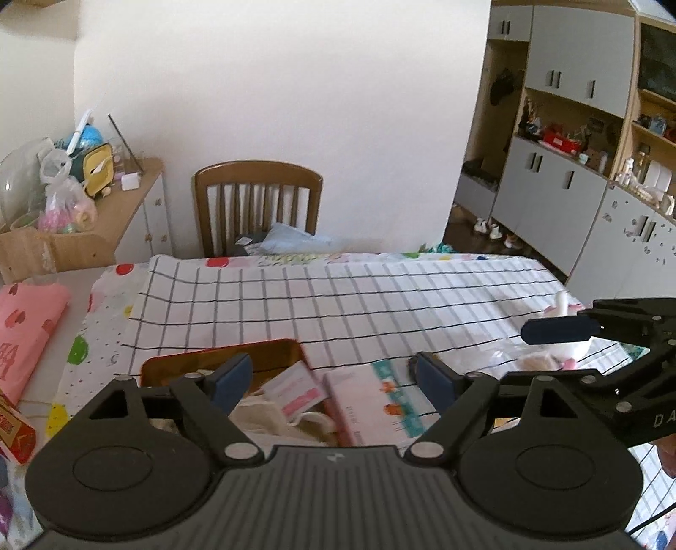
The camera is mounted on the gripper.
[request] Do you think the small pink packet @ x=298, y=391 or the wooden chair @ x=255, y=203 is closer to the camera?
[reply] The small pink packet is the nearer one.
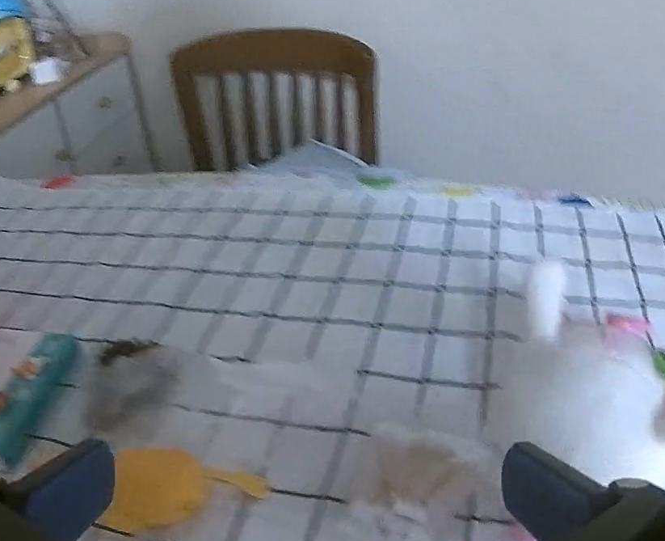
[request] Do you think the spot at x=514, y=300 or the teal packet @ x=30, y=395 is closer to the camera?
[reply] The teal packet @ x=30, y=395 is the nearer one.
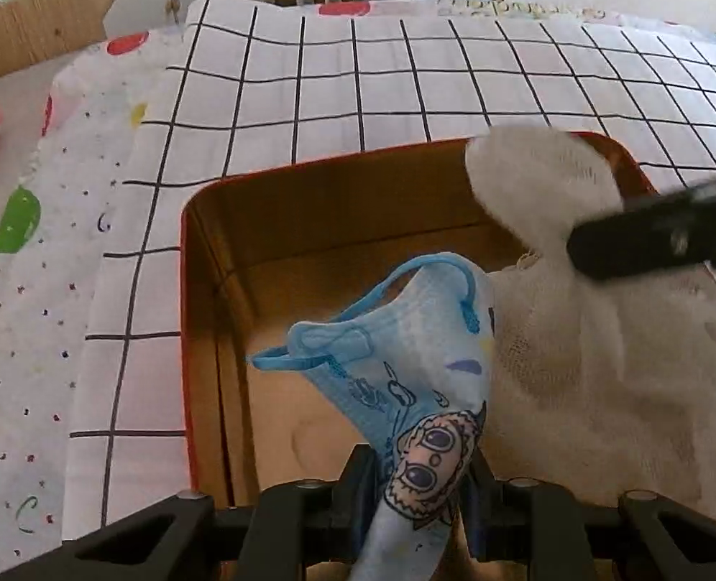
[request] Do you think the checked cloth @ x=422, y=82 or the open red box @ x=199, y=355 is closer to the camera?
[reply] The open red box is the nearer one.
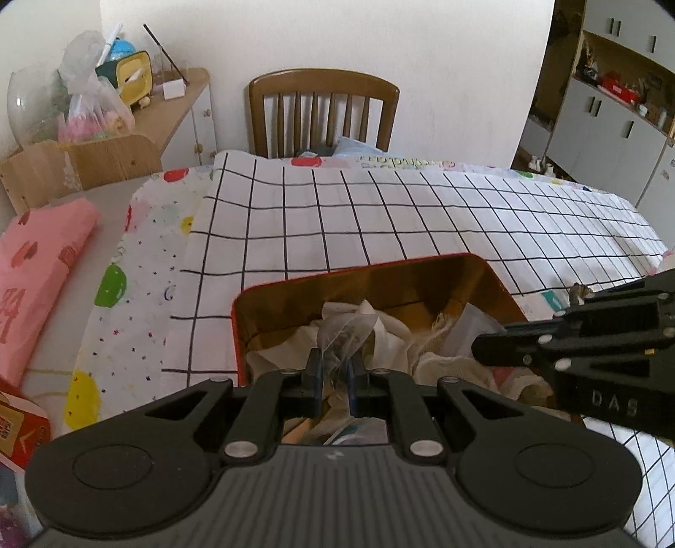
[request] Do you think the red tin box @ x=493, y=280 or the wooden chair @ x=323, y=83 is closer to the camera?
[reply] The red tin box is the nearer one.
